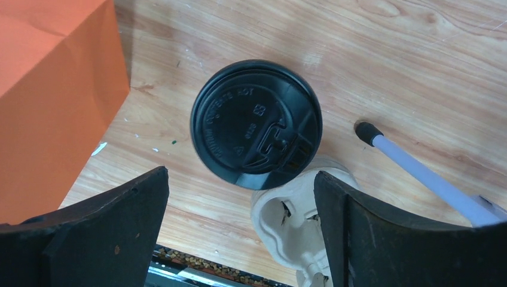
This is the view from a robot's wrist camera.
Q1. Which vertical line of a 3x3 composition grid lies farther from the orange paper bag at (64, 80): right or left?
A1. right

Q2. To shove the orange paper bag at (64, 80) toward the middle of the image, which side of it do you press on, right or left?
A2. left

